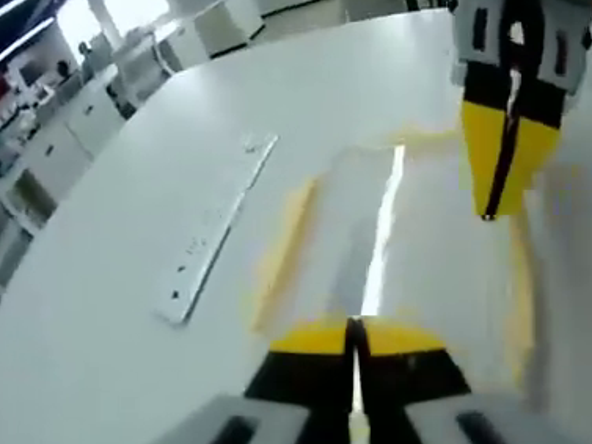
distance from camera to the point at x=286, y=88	22.3 inches
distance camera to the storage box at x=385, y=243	11.1 inches
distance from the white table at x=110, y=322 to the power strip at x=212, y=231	7.2 inches
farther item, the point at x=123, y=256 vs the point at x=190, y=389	the point at x=123, y=256
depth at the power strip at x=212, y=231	15.2 inches
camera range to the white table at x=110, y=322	13.9 inches
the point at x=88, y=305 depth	15.5 inches
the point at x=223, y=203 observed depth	16.3 inches
